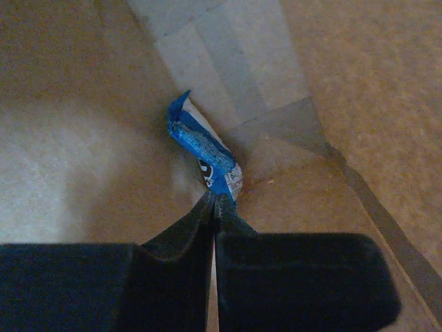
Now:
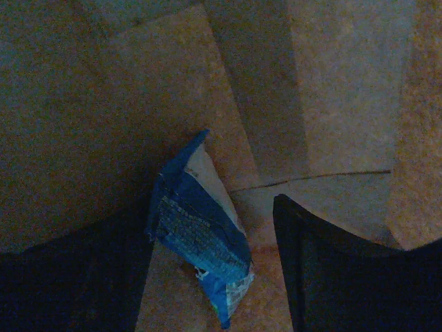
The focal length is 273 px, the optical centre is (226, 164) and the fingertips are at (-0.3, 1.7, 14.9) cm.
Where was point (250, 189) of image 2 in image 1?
[235, 128]
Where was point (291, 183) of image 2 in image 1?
[258, 118]
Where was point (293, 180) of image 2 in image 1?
[259, 116]
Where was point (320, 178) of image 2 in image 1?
[274, 111]
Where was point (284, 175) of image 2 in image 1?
[253, 113]
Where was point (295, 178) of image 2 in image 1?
[260, 114]
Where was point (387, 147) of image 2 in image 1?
[302, 81]
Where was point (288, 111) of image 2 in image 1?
[244, 70]
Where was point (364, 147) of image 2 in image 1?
[291, 84]
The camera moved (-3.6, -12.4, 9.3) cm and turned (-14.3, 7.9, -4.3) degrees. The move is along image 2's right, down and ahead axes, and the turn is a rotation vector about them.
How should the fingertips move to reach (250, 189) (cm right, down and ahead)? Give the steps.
Match in image 1: (235, 128)
Lens distortion: small
With the camera's turn undone = (235, 128) rotated by (14.3, -7.9, 4.3) degrees = (202, 54)
Disparity in y = 54 − 189 = -135 px
Pixels from centre = 54 − 164 = -110 px
Depth = (focal length × move down − pixels from centre × move ahead) / disparity = (273 × (-12.4) − (-110) × 9.3) / (-135) = (-3385.2 − (-1023)) / (-135) = -2362.2 / (-135) = 17.5 cm
Right of the camera = (x − centre x) × depth / focal length = (250 − 226) × 17.5 / 273 = 1.5 cm
Down from the camera = (y − centre y) × depth / focal length = (189 − 164) × 17.5 / 273 = 1.6 cm
Offset = (right, down, depth) − fingertips = (1.5, 1.6, 17.5) − (-0.3, 1.7, 14.9) = (1.8, -0.1, 2.6) cm
If I closed now, would that point be between the fingertips? no
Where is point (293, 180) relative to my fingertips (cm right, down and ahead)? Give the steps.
Match in image 1: (259, 116)
Lens distortion: small
With the camera's turn undone = (259, 116) rotated by (14.3, -7.9, 4.3) degrees = (229, 43)
Disparity in y = 43 − 180 = -137 px
Pixels from centre = 43 − 164 = -121 px
Depth = (focal length × move down − pixels from centre × move ahead) / disparity = (273 × (-12.4) − (-121) × 9.3) / (-137) = (-3385.2 − (-1125.3)) / (-137) = -2259.9 / (-137) = 16.5 cm
Right of the camera = (x − centre x) × depth / focal length = (293 − 226) × 16.5 / 273 = 4.0 cm
Down from the camera = (y − centre y) × depth / focal length = (180 − 164) × 16.5 / 273 = 1.0 cm
Offset = (right, down, depth) − fingertips = (4.0, 1.0, 16.5) − (-0.3, 1.7, 14.9) = (4.3, -0.7, 1.6) cm
If I closed now, would that point be between the fingertips? no
